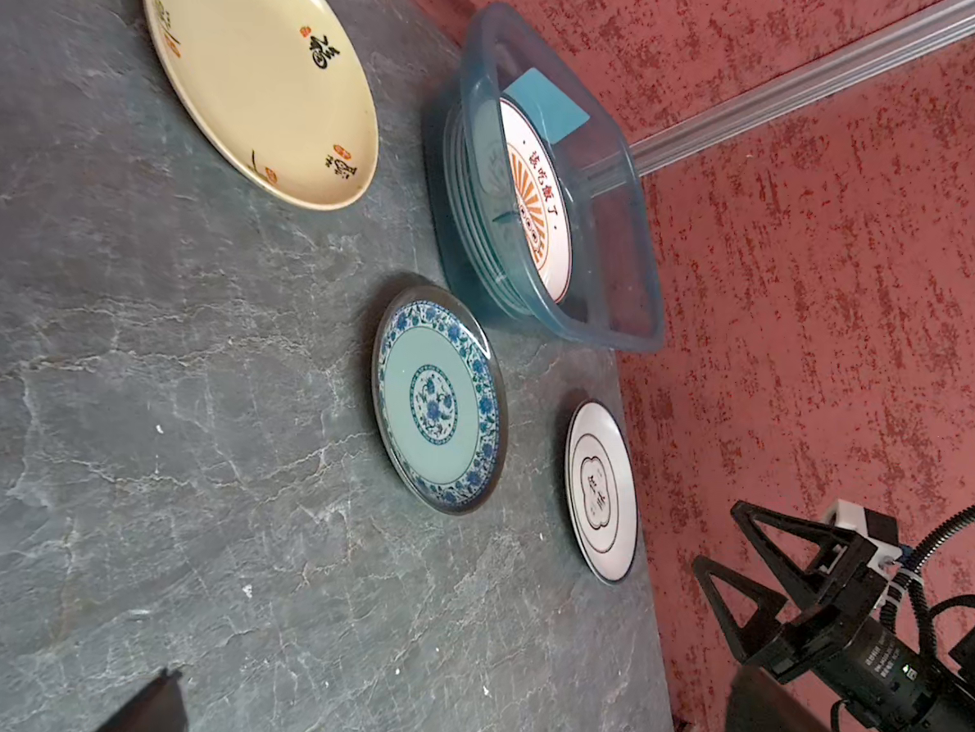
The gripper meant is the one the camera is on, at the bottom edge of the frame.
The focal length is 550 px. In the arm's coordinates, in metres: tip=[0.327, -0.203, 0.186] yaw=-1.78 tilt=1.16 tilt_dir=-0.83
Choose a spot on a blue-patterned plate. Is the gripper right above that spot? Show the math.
Blue-patterned plate: pixel (433, 367)
Going straight down, the gripper lands at: (40, 665)
Offset right in the picture ≈ 0.204 m
Offset up in the picture ≈ 0.173 m
Picture right, in the arm's axes = (cos(yaw), sin(yaw)) = (cos(-1.78), sin(-1.78)) = (-0.208, -0.978)
Picture up, in the arm's axes = (-sin(yaw), cos(yaw)) = (0.978, -0.208)
Move = offset right × picture right + offset up × picture up = 0.204 × (-0.208, -0.978) + 0.173 × (0.978, -0.208) = (0.127, -0.235) m
New position = tip + move = (0.327, -0.203) + (0.127, -0.235) = (0.454, -0.438) m
Distance to move = √(0.127² + (-0.235)²) = 0.267 m
Lined up (within 0.02 m)? 0.267 ≥ 0.02, so no
